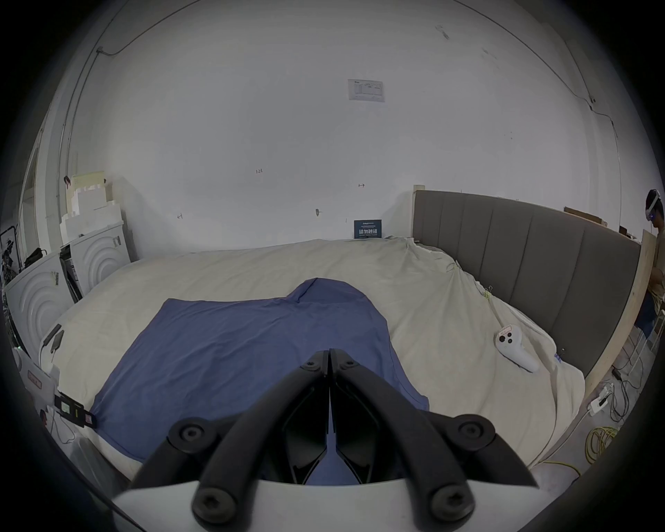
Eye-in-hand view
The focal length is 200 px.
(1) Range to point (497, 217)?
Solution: 0.440 meters.
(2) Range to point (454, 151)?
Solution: 1.030 meters.
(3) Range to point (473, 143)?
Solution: 0.999 meters.
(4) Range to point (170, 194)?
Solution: 1.010 meters.
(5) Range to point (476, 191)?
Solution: 1.138 meters.
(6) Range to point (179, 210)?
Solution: 1.063 meters.
